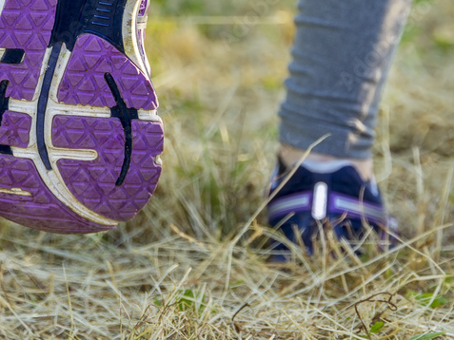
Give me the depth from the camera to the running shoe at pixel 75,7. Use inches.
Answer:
Approximately 28.8in
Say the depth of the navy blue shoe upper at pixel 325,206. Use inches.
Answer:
Approximately 33.7in
